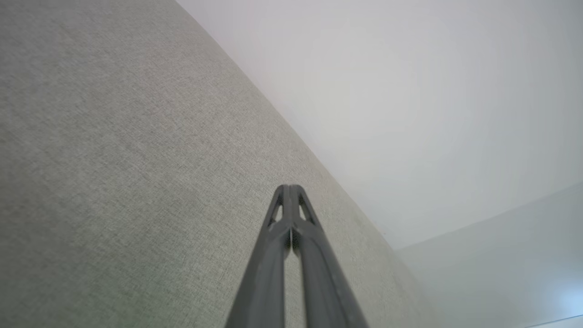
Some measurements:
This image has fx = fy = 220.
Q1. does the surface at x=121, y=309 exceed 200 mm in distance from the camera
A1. No.

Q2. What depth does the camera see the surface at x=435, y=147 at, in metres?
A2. I'd estimate 0.61 m.

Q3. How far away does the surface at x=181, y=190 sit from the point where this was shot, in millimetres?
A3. Around 184 mm.

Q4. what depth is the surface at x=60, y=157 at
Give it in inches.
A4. The surface at x=60, y=157 sits about 5 in away.

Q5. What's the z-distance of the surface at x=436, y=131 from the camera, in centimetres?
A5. Somewhere near 59 cm.

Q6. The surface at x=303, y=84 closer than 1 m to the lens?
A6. Yes.

